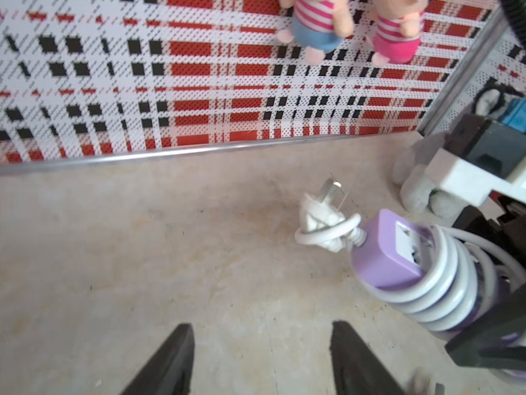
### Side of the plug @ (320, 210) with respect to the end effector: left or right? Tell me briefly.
Looks like right.

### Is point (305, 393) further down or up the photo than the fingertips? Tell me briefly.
In the photo, point (305, 393) appears further down.

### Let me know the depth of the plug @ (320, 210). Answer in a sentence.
Its depth is about 179 millimetres.

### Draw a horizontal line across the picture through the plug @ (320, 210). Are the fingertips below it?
Yes.

